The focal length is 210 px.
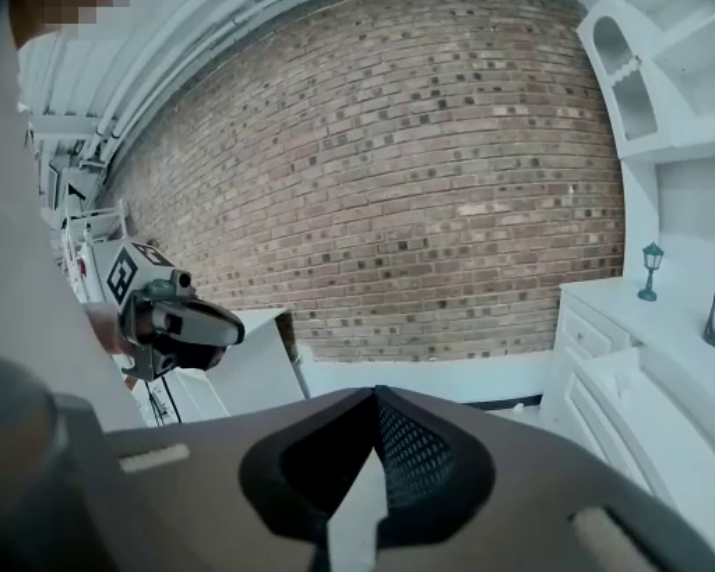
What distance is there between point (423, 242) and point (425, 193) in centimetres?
21.1

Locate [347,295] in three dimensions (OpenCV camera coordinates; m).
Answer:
(-0.054, 0.046, 1.073)

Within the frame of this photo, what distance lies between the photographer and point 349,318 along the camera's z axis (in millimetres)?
1111

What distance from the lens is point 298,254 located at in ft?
3.558

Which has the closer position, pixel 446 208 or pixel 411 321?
pixel 446 208

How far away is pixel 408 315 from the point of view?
100.8 centimetres

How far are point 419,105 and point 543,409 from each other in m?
1.563

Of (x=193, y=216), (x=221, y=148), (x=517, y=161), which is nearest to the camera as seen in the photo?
(x=517, y=161)

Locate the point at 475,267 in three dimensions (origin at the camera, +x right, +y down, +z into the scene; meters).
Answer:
(0.521, -0.085, 0.846)

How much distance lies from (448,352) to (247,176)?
56.96 inches

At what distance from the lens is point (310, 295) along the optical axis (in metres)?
1.138

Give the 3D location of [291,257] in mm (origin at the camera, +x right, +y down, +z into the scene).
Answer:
(-354, -152, 1102)

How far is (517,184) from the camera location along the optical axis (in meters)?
0.690

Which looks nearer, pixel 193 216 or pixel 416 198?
pixel 416 198

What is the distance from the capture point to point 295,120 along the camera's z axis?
34.68 inches

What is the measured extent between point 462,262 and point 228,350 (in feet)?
3.549

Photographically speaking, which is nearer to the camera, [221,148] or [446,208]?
[446,208]

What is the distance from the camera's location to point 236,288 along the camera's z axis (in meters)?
1.292

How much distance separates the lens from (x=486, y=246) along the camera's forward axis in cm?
80.5

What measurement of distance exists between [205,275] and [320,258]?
3.142 ft

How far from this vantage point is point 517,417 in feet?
2.795

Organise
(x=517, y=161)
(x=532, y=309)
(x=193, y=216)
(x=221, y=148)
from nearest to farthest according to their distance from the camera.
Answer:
1. (x=517, y=161)
2. (x=532, y=309)
3. (x=221, y=148)
4. (x=193, y=216)

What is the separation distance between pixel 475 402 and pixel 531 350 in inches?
16.56
